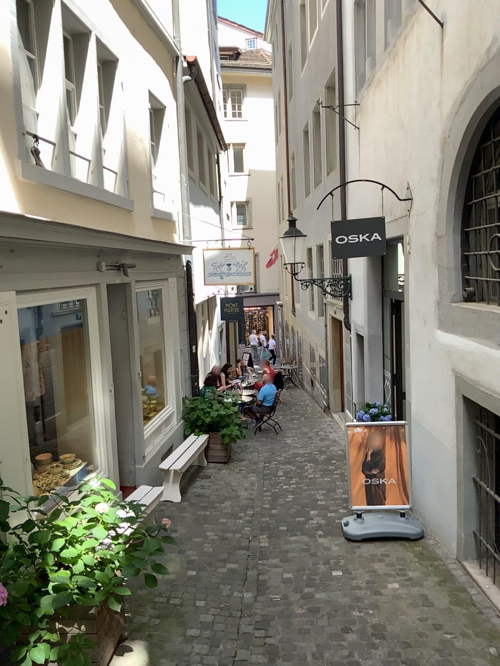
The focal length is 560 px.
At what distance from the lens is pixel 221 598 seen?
4.41 meters

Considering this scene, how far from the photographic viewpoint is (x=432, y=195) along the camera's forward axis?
474 cm

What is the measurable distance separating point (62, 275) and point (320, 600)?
3376 mm

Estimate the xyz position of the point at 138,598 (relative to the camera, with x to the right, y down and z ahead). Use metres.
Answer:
(-0.88, 2.09, 4.34)

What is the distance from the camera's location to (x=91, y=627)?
11.3ft

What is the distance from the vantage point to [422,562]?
489 centimetres

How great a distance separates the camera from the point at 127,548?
3.79 metres

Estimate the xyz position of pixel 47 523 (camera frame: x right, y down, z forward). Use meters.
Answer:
(-1.26, 1.18, 3.42)

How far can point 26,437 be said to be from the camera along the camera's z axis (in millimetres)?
4082

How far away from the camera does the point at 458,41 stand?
4.04 m

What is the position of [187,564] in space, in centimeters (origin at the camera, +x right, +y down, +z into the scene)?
(-57, 209, 497)

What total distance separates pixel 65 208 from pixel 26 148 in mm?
630

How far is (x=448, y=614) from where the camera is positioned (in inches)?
160

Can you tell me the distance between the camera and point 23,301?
4.22 m

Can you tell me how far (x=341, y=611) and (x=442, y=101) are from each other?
3.98 metres
